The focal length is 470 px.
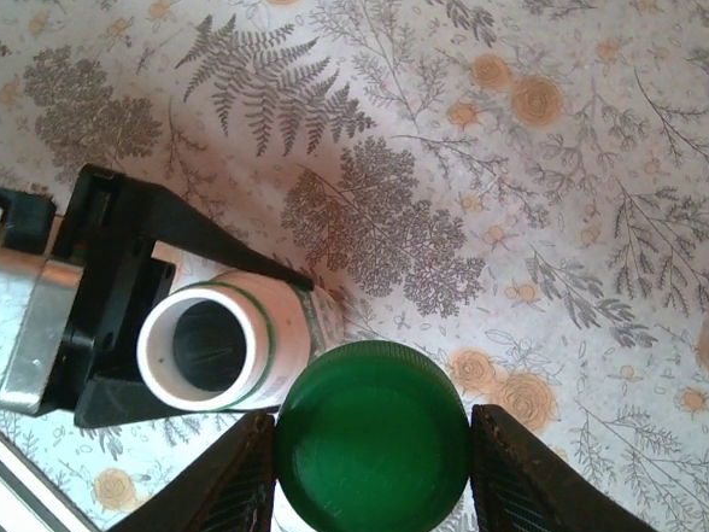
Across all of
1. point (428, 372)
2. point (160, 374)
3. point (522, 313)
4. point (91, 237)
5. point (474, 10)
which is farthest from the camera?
point (474, 10)

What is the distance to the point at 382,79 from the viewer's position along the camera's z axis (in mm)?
352

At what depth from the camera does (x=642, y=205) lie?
0.33 m

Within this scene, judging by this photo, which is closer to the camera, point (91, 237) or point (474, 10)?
point (91, 237)

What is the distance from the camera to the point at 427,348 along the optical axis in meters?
0.33

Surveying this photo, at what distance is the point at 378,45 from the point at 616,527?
0.36m

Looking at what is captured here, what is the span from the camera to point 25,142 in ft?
1.18

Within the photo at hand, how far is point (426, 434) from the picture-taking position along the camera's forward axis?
0.297 ft

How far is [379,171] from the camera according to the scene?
0.34 m

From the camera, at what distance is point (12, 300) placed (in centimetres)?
12.0

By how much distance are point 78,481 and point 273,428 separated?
32.0cm

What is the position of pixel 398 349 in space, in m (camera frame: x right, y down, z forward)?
(0.009, 0.017, 0.098)

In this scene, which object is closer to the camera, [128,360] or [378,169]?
[128,360]

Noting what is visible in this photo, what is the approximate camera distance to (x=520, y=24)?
1.156 feet

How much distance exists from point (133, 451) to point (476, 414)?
317 millimetres

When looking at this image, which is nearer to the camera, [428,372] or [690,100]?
[428,372]

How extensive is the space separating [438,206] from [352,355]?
0.853ft

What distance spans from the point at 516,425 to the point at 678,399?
317 mm

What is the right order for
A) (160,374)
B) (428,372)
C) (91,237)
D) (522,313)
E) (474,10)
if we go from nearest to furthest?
(428,372) < (160,374) < (91,237) < (522,313) < (474,10)

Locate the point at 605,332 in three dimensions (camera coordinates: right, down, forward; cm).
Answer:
(17.7, 4.7, 32.5)

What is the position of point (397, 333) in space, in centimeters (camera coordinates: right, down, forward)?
(3.0, 4.8, 33.1)

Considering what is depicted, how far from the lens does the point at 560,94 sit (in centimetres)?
34.5

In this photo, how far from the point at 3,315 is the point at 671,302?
1.232 feet
